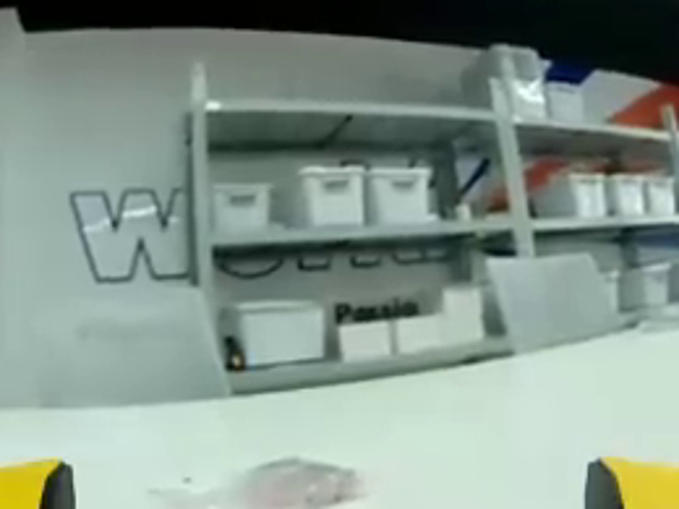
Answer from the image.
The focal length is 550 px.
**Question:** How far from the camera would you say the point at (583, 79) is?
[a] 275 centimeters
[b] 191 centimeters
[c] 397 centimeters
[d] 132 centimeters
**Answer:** [c] 397 centimeters

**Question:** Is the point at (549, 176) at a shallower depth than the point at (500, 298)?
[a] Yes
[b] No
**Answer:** [b] No

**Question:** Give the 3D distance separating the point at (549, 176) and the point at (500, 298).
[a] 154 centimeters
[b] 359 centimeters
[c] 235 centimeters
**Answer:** [c] 235 centimeters

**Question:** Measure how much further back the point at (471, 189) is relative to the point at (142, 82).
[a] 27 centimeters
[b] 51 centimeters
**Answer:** [b] 51 centimeters

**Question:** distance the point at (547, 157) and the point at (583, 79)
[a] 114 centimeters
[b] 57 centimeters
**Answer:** [a] 114 centimeters

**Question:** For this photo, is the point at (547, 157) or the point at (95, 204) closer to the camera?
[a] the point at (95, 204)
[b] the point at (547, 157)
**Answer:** [a] the point at (95, 204)

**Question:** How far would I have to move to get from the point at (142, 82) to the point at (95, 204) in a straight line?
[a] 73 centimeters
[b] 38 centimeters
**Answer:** [a] 73 centimeters

